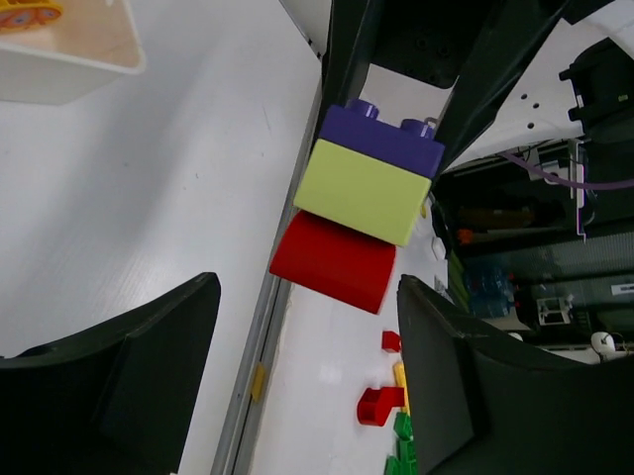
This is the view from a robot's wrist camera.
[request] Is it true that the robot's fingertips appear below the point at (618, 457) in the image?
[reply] no
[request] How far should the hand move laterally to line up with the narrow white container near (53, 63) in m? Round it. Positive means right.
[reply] -0.15
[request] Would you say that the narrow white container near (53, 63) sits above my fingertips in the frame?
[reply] yes
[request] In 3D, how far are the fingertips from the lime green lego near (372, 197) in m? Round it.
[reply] 0.05
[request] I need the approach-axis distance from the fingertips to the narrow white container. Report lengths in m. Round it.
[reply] 0.14
